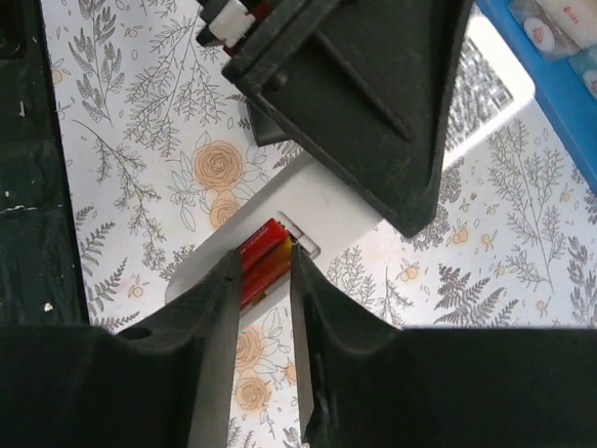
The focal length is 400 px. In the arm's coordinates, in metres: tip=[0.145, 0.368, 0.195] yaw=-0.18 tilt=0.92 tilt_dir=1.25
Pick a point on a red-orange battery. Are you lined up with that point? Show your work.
Red-orange battery: at (272, 233)
Where the gripper would land if it went straight down: (265, 257)
Error right in the image: about 0.002 m
Error up in the image: about 0.010 m
Image right, in the arm's axes = (cos(yaw), sin(yaw)) = (cos(-0.18), sin(-0.18)) = (0.984, -0.179)
Image up, in the arm's axes = (-sin(yaw), cos(yaw)) = (0.179, 0.984)
Move = error right * image right + error up * image up = 0.002 * (0.984, -0.179) + 0.010 * (0.179, 0.984) = (0.004, 0.009) m
Goal = tip + move = (0.145, 0.368) + (0.004, 0.009) = (0.149, 0.377) m
Length of the move = sqrt(0.004^2 + 0.009^2) = 0.010 m
Lined up (within 0.02 m)? 0.010 < 0.02, so yes
